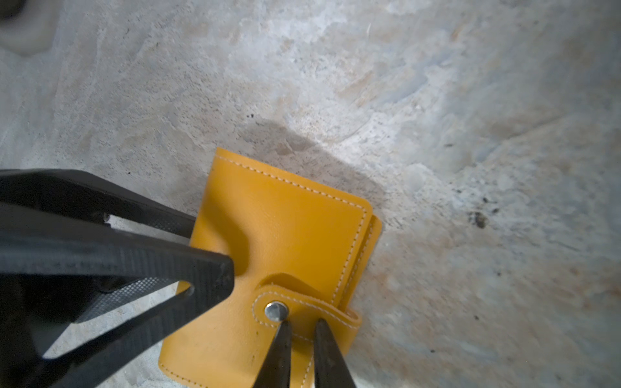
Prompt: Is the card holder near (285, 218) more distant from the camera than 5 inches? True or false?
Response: False.

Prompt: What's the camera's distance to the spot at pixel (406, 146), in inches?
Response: 4 inches.

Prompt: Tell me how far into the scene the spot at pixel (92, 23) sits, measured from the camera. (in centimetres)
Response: 18 centimetres.

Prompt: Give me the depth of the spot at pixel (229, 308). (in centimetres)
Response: 10 centimetres.

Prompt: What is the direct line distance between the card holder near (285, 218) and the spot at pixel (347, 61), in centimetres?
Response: 8 centimetres.

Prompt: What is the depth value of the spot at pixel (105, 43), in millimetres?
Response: 172 millimetres.

